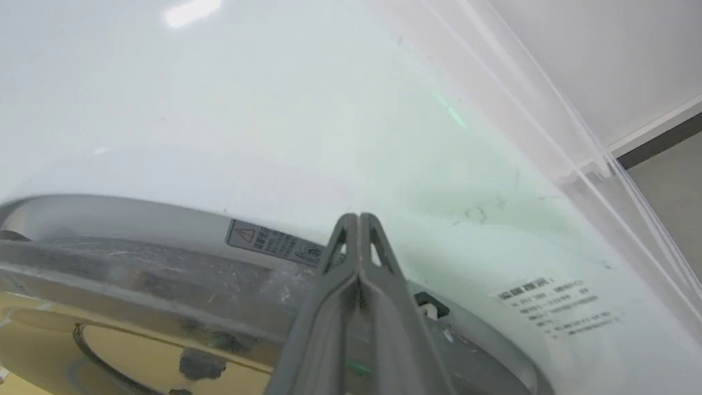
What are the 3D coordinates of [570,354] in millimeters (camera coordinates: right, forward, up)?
(107, 157, -77)

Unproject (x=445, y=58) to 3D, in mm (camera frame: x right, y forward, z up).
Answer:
(23, 82, 34)

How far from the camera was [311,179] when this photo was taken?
0.365 feet

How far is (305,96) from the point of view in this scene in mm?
91

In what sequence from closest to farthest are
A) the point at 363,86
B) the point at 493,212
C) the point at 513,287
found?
the point at 363,86, the point at 493,212, the point at 513,287

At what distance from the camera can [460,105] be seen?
8.6cm

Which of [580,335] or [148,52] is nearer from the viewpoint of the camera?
[148,52]

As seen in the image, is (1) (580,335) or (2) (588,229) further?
(1) (580,335)

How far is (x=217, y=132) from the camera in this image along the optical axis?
10.5 cm

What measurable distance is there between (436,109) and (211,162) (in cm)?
7.6

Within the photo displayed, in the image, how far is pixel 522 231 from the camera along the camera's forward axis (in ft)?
0.363

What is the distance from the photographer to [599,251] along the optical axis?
0.363 feet

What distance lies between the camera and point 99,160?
12.4cm

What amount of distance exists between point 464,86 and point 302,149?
1.95 inches

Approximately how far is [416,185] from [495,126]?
1.12 inches

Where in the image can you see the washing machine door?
[90,282]

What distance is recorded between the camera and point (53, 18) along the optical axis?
0.089 m

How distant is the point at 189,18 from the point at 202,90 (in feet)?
0.064
